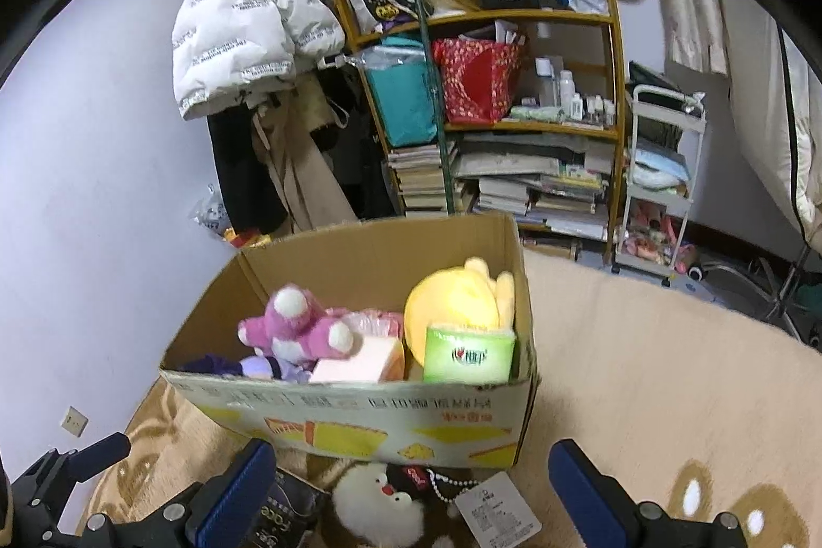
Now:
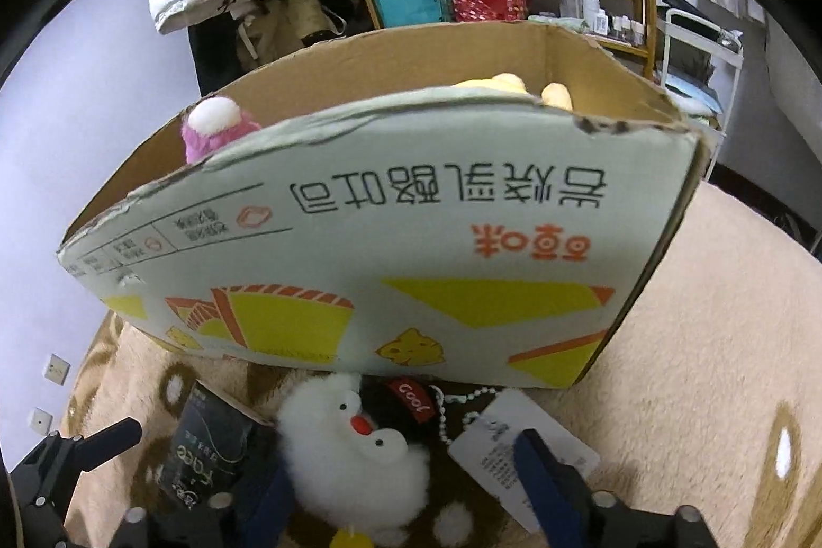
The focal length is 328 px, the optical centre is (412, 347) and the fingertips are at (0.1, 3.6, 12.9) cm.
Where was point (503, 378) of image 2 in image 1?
[468, 464]
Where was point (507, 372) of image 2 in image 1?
[469, 461]
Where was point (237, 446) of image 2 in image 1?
[308, 506]
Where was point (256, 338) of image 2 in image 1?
[322, 442]
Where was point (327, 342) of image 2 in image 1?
[370, 447]
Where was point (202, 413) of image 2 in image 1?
[282, 487]
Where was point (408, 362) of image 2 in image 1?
[414, 457]
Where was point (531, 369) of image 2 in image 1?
[483, 460]
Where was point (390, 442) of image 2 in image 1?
[403, 499]
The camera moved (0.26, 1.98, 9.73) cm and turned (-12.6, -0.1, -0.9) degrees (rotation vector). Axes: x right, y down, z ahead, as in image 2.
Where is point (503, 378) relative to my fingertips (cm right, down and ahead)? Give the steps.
Same point in image 1: (468, 464)
Lens distortion: small
Without the rotation = (468, 464) rotated by (12.6, 0.1, 0.9) degrees = (465, 388)
Parallax in x = 465 − 503 = -38 px
Pixels from centre = 465 − 412 = 53 px
Depth = (focal length × move right − pixels from centre × move ahead) ÷ parallax = (328 × 0.26 − 53 × 9.73) ÷ (-38) = (85.28 − 515.69) ÷ (-38) = -430.41 ÷ (-38) = 11.3 cm
Right of the camera = (x − centre x) × depth ÷ focal length = (503 − 412) × 11.3 ÷ 328 = 3.1 cm
Down from the camera = (y − centre y) × depth ÷ focal length = (378 − 347) × 11.3 ÷ 328 = 1.1 cm
Offset = (right, down, depth) − fingertips = (3.1, 1.1, 11.3) − (0.1, 3.6, 12.9) = (3.0, -2.5, -1.6) cm
If I closed now, would that point be between the fingertips? no
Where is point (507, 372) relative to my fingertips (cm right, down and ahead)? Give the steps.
Same point in image 1: (469, 461)
Lens distortion: small
Without the rotation = (469, 461) rotated by (12.6, 0.1, 0.9) degrees = (466, 386)
Parallax in x = 466 − 507 = -41 px
Pixels from centre = 466 − 412 = 54 px
Depth = (focal length × move right − pixels from centre × move ahead) ÷ parallax = (328 × 0.26 − 54 × 9.73) ÷ (-41) = (85.28 − 525.42) ÷ (-41) = -440.14 ÷ (-41) = 10.7 cm
Right of the camera = (x − centre x) × depth ÷ focal length = (507 − 412) × 10.7 ÷ 328 = 3.1 cm
Down from the camera = (y − centre y) × depth ÷ focal length = (372 − 347) × 10.7 ÷ 328 = 0.8 cm
Offset = (right, down, depth) − fingertips = (3.1, 0.8, 10.7) − (0.1, 3.6, 12.9) = (3.0, -2.8, -2.2) cm
If I closed now, would that point be between the fingertips? no
